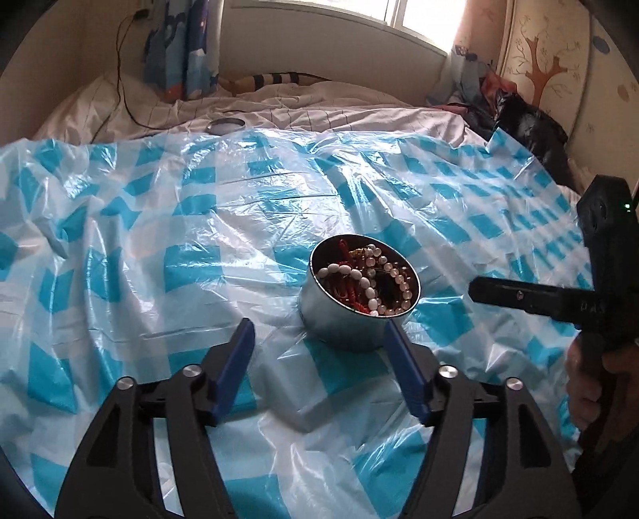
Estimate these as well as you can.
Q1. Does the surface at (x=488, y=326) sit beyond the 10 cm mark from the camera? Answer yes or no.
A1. yes

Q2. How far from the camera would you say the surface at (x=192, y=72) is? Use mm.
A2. It's 515 mm away.

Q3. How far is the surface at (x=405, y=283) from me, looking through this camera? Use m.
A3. Close to 0.206 m.

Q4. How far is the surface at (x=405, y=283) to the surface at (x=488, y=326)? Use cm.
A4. ~12.2 cm

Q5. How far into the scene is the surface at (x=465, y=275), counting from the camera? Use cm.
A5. It's about 25.5 cm away.

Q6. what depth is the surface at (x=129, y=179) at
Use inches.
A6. 12.7 in or so.

